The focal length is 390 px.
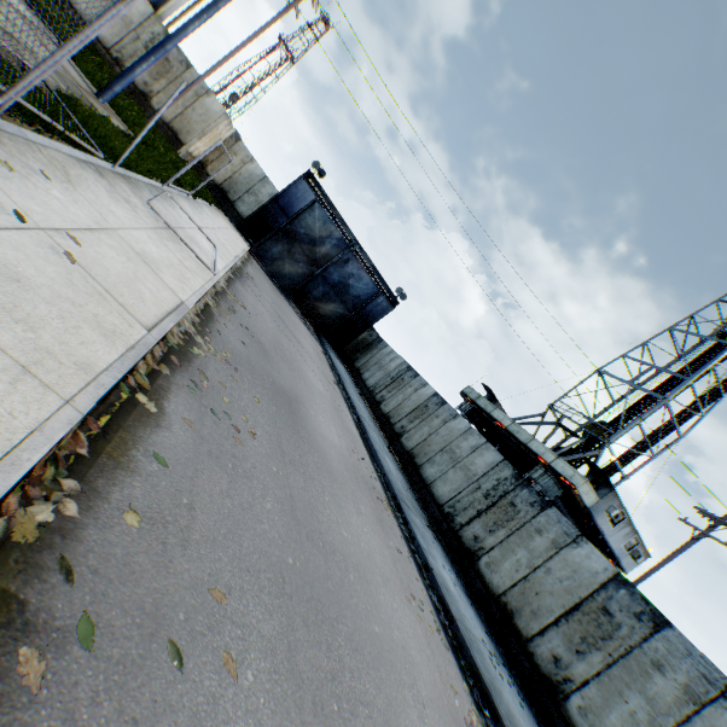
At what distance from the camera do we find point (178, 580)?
8.75 feet

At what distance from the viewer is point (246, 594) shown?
318 cm

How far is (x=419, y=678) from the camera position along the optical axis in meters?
5.01

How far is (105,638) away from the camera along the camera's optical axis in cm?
201

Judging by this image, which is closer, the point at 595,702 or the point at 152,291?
the point at 152,291

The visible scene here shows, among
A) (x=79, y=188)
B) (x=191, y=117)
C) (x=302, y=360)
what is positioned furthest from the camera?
(x=191, y=117)

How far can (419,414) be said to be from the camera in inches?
742

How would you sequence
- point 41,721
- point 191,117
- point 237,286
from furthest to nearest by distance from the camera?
1. point 191,117
2. point 237,286
3. point 41,721

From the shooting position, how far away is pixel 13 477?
1.92m

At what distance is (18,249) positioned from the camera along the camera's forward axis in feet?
10.5

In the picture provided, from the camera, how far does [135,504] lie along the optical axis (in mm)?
2779

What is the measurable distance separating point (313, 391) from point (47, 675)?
395 inches

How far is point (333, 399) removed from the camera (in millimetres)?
14351

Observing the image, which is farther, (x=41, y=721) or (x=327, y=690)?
(x=327, y=690)

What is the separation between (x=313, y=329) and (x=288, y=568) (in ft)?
80.8

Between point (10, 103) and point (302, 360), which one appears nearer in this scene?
point (10, 103)

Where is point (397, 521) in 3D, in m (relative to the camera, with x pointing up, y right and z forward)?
(-4.08, 0.88, 10.07)

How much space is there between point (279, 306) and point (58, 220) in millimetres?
14916

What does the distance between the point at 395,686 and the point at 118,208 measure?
778 centimetres

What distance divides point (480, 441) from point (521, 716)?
29.2 feet

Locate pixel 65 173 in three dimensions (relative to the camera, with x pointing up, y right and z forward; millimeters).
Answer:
(2617, -4098, 5238)

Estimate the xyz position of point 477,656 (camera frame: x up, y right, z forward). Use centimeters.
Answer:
(-548, 213, 732)

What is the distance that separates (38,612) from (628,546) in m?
29.6
